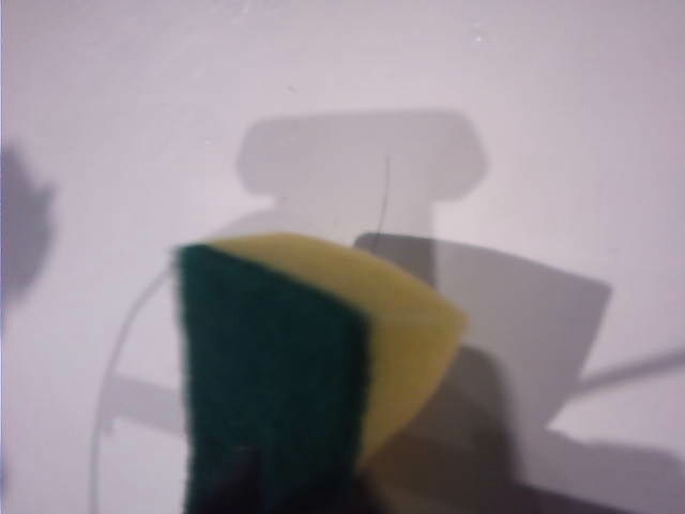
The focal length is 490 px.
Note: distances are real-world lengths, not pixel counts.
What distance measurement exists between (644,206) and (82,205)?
0.741ft

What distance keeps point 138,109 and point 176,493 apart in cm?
16.5

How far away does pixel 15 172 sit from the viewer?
263 mm

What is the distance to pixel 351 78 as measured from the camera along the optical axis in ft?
0.58

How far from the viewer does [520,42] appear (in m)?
0.15

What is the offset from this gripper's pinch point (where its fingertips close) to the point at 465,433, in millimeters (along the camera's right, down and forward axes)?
(40, 10, 35)

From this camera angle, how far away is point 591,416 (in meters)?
0.12

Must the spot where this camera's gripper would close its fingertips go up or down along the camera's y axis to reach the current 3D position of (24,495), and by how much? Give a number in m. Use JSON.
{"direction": "down", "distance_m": 0.064}

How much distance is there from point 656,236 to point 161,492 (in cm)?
17.5

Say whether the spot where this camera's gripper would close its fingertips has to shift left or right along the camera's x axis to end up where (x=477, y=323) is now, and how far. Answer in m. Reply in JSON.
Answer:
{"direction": "right", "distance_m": 0.045}

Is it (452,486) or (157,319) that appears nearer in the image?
(452,486)

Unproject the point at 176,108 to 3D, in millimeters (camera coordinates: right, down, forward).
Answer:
(-76, -65, 215)

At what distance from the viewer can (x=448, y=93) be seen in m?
0.16

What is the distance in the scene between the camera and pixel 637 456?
11.3 centimetres

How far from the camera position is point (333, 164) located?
17.1 cm

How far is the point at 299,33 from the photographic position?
192 millimetres

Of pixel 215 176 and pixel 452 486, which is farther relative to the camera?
pixel 215 176

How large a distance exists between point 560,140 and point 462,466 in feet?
0.31

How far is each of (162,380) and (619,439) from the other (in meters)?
0.15

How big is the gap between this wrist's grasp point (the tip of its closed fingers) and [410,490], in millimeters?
51

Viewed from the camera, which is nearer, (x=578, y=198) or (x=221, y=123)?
(x=578, y=198)

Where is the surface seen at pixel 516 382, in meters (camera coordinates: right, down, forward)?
(0.044, 0.033, 0.128)

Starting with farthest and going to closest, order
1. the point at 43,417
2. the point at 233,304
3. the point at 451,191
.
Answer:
1. the point at 43,417
2. the point at 451,191
3. the point at 233,304

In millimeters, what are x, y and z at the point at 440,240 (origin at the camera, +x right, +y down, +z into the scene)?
(28, -5, 146)

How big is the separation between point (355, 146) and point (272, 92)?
48 millimetres

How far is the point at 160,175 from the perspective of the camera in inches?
8.26

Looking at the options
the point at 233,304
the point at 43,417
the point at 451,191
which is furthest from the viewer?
the point at 43,417
